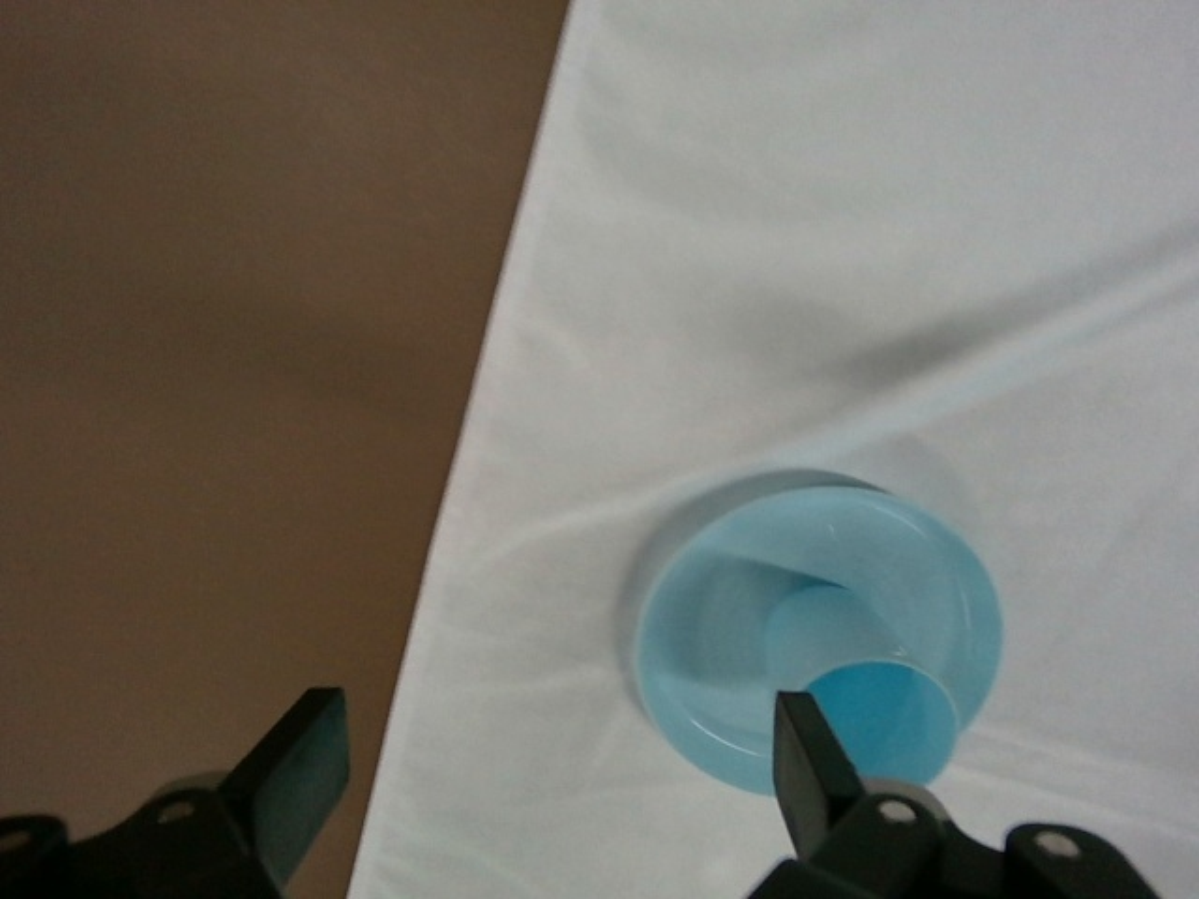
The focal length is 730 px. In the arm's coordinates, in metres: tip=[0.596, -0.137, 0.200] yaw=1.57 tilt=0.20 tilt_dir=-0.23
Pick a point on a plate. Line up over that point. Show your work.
Plate: at (750, 618)
Spot straight below the gripper: (603, 467)
Gap right in the image ≈ 0.075 m
Gap up in the image ≈ -0.083 m
Image right, in the arm's axes = (cos(yaw), sin(yaw)) = (cos(1.57), sin(1.57)) = (0.001, 1.000)
Image up, in the arm's axes = (-sin(yaw), cos(yaw)) = (-1.000, 0.001)
Move = gap right × image right + gap up × image up = 0.075 × (0.001, 1.000) + (-0.083) × (-1.000, 0.001) = (0.083, 0.075) m
Target = tip + move = (0.596, -0.137) + (0.083, 0.075) = (0.679, -0.062) m
Distance to move = √(0.083² + 0.075²) = 0.112 m
Already lined up (within 0.02 m)? 0.112 ≥ 0.02, so no
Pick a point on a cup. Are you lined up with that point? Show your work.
Cup: at (883, 722)
Spot straight below the gripper: (603, 467)
Gap right in the image ≈ 0.129 m
Gap up in the image ≈ -0.106 m
Image right, in the arm's axes = (cos(yaw), sin(yaw)) = (cos(1.57), sin(1.57)) = (0.001, 1.000)
Image up, in the arm's axes = (-sin(yaw), cos(yaw)) = (-1.000, 0.001)
Move = gap right × image right + gap up × image up = 0.129 × (0.001, 1.000) + (-0.106) × (-1.000, 0.001) = (0.106, 0.129) m
Target = tip + move = (0.596, -0.137) + (0.106, 0.129) = (0.702, -0.008) m
Distance to move = √(0.106² + 0.129²) = 0.167 m
Lined up (within 0.02 m)? 0.167 ≥ 0.02, so no
